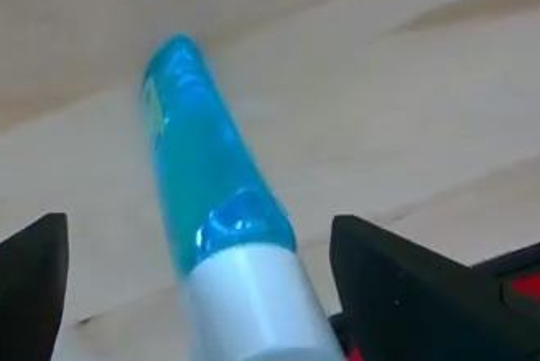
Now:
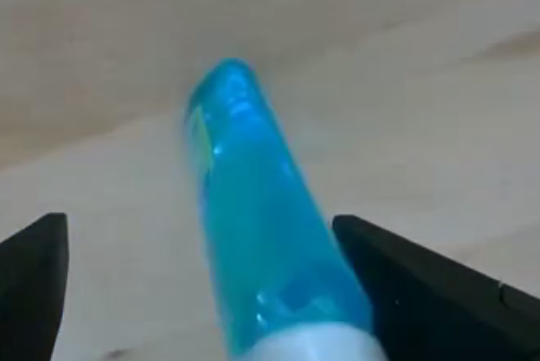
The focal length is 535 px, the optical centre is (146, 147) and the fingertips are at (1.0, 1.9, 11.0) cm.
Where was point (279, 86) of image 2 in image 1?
[222, 58]
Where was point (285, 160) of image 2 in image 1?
[228, 128]
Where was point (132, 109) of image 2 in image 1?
[92, 82]
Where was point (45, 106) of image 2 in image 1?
[12, 82]
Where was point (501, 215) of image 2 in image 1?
[430, 174]
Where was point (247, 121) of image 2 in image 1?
[193, 91]
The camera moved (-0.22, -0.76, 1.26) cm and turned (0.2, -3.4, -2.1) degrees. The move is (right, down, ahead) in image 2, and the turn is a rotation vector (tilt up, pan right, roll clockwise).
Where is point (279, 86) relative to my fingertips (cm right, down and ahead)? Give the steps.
Match in image 1: (222, 58)
Lens distortion: small
Corrected for the turn = (222, 58) rotated by (-0.2, 3.4, 2.1) degrees = (258, 62)
Parallax in y = 62 - 86 = -24 px
Pixels from centre = 62 - 147 = -85 px
Depth = (focal length * move down - pixels from centre * move ahead) / parallax = (535 * (-0.76) - (-85) * 1.26) / (-24) = (-406.6 - (-107.1)) / (-24) = -299.5 / (-24) = 12.5 cm
Right of the camera = (x - centre x) * depth / focal length = (279 - 146) * 12.5 / 535 = 3.1 cm
Down from the camera = (y - centre y) * depth / focal length = (86 - 147) * 12.5 / 535 = -1.4 cm
From the fingertips = (right, down, depth) - fingertips = (3.1, -1.4, 12.5) - (1.0, 1.9, 11.0) = (2.1, -3.3, 1.5) cm
Would closing now pinch that exact spot? no
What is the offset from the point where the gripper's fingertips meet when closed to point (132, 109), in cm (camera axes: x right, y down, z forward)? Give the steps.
Match in image 1: (92, 82)
Lens distortion: small
Corrected for the turn = (92, 82) rotated by (-0.2, 3.4, 2.1) degrees = (126, 83)
Parallax in y = 83 - 109 = -26 px
Pixels from centre = 83 - 147 = -64 px
Depth = (focal length * move down - pixels from centre * move ahead) / parallax = (535 * (-0.76) - (-64) * 1.26) / (-26) = (-406.6 - (-80.64)) / (-26) = -325.96 / (-26) = 12.5 cm
Right of the camera = (x - centre x) * depth / focal length = (132 - 146) * 12.5 / 535 = -0.3 cm
Down from the camera = (y - centre y) * depth / focal length = (109 - 147) * 12.5 / 535 = -0.9 cm
From the fingertips = (right, down, depth) - fingertips = (-0.3, -0.9, 12.5) - (1.0, 1.9, 11.0) = (-1.3, -2.8, 1.5) cm
Would closing now pinch that exact spot? no
